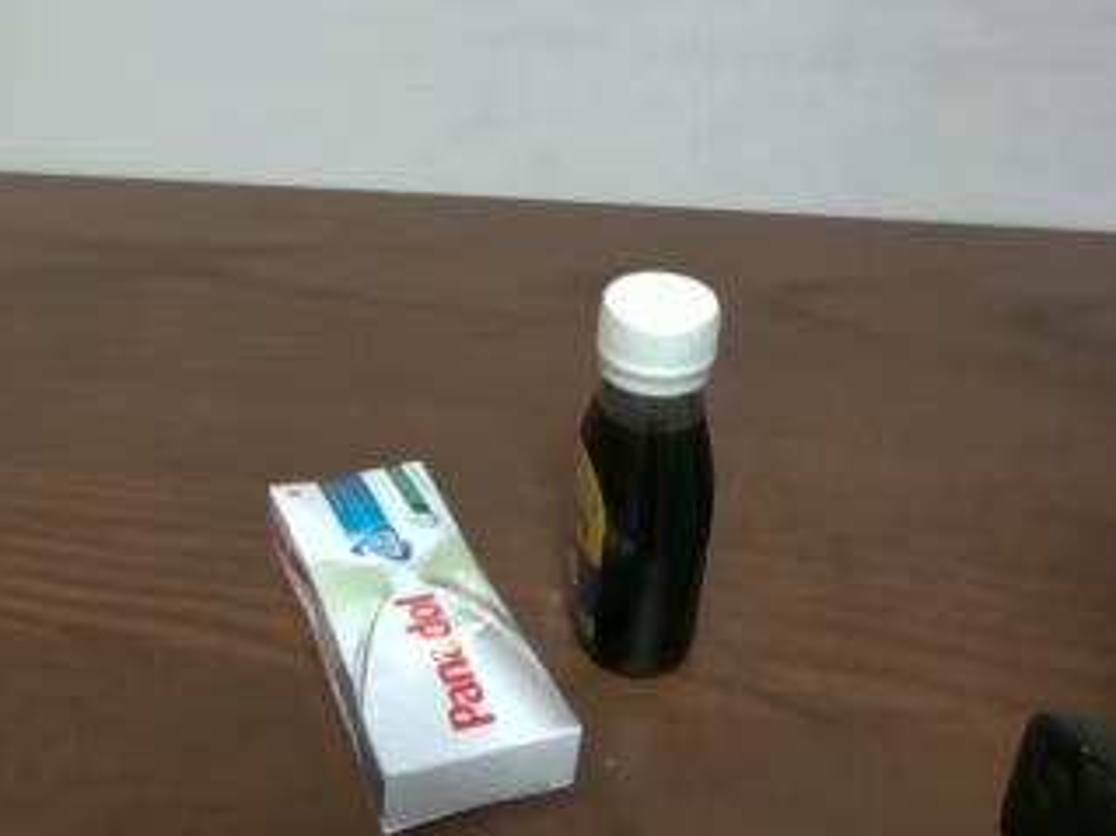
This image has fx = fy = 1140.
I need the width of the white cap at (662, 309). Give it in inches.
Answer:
1.1 inches
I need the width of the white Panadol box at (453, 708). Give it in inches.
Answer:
2.0 inches
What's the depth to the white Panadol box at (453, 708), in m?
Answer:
0.276 metres
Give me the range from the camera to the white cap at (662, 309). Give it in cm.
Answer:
27.6 centimetres
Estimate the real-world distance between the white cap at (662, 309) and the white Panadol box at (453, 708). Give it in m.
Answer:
0.109 metres
